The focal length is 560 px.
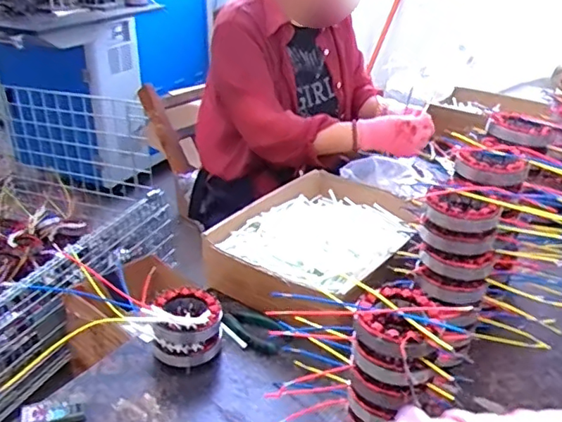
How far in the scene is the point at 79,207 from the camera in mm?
1752

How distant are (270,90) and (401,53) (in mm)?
894

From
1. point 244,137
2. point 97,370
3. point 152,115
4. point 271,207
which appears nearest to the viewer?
point 97,370

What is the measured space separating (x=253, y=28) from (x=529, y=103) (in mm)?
827

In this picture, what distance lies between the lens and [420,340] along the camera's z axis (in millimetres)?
518

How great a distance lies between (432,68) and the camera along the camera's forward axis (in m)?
1.74

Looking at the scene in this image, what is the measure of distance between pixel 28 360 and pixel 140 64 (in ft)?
4.37

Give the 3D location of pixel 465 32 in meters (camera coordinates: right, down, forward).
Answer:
(0.620, -0.599, 1.881)

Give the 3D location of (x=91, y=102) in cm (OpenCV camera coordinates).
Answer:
(-54.7, -31.2, 162.0)

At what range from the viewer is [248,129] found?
3.829ft

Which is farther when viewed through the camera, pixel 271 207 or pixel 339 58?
pixel 339 58

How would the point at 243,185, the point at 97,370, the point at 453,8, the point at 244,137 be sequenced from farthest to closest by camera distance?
the point at 453,8 → the point at 243,185 → the point at 244,137 → the point at 97,370

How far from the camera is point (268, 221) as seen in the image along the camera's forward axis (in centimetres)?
87.6

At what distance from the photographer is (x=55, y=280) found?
130.4cm

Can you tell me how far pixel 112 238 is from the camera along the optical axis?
57.00 inches

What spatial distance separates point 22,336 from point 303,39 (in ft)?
2.87

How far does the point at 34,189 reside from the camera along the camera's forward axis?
76.17 inches

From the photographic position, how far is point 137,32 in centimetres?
205.6

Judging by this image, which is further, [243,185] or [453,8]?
[453,8]

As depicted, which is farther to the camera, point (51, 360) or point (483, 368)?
point (51, 360)

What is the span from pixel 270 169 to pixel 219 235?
0.48m

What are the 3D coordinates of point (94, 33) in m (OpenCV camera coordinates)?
(-0.644, -0.610, 1.929)

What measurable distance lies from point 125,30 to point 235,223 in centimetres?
143.2
